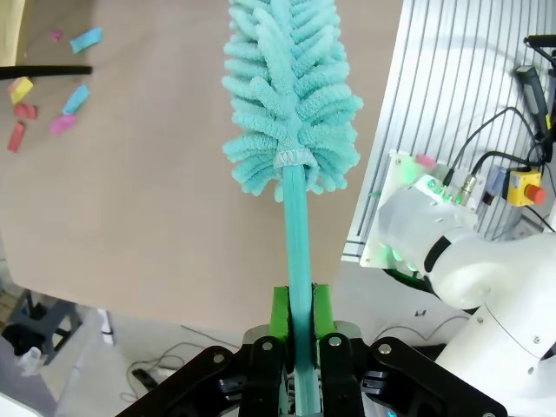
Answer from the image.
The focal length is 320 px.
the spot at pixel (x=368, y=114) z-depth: 38 centimetres
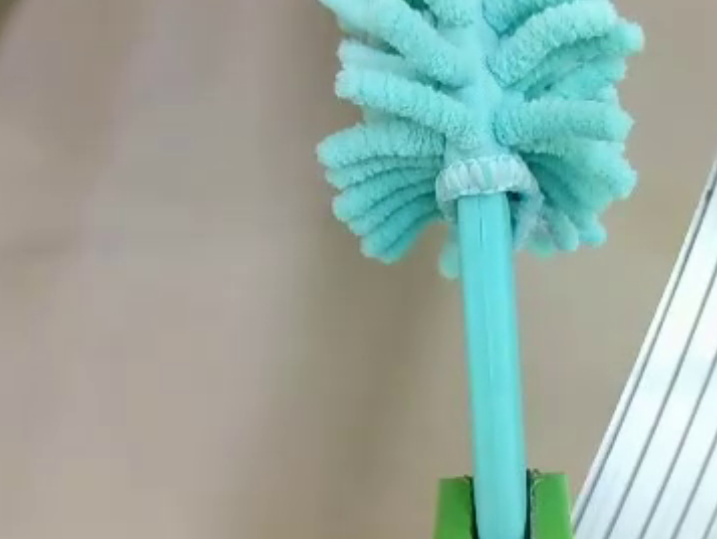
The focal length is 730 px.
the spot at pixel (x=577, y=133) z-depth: 13 centimetres
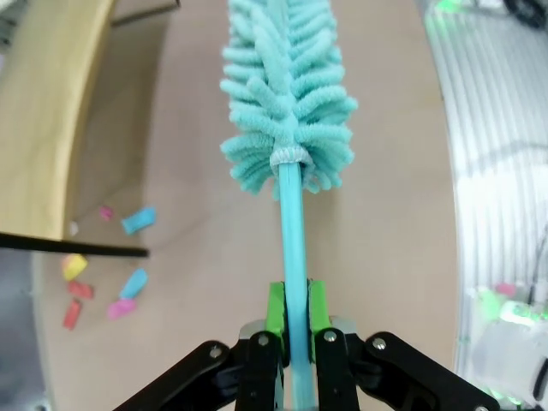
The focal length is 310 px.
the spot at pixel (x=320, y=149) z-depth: 13 centimetres
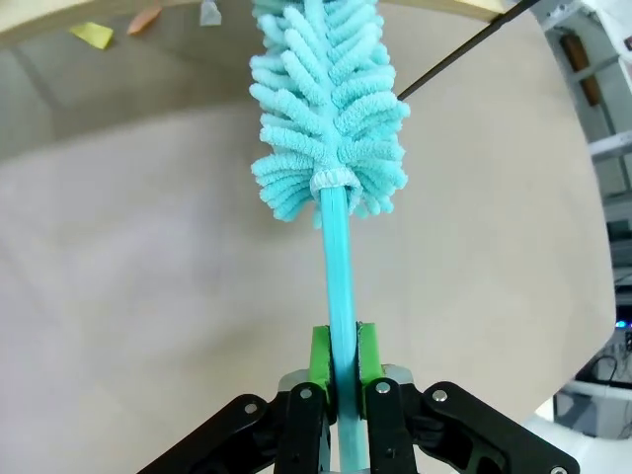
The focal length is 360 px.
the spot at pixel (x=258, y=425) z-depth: 9 centimetres
